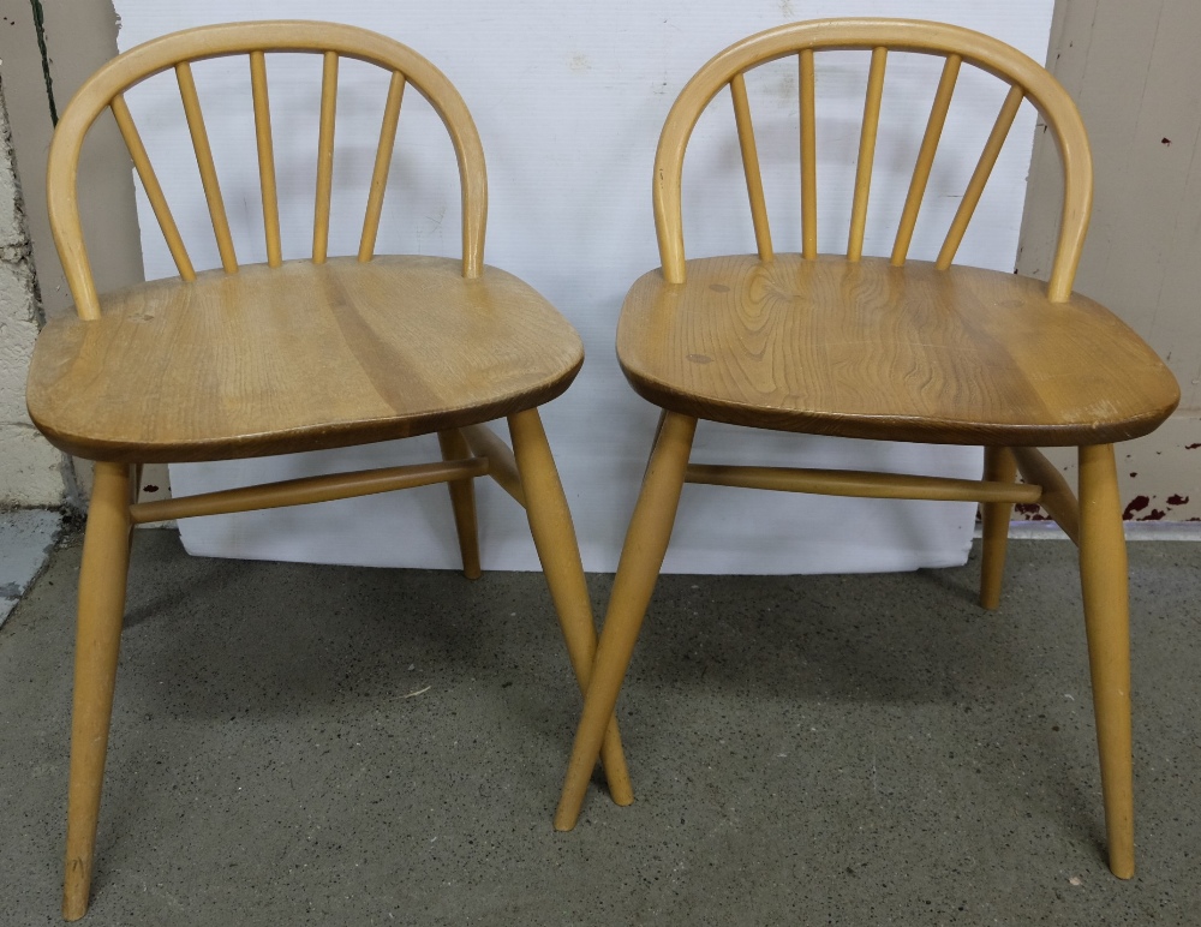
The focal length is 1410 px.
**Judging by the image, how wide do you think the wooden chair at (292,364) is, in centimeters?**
36.7

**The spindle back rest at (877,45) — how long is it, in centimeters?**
35.6

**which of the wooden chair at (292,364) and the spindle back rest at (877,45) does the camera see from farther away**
spindle back rest

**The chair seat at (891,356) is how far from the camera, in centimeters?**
103.0

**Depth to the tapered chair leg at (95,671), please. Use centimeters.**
104.1

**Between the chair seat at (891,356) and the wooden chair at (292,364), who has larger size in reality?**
wooden chair

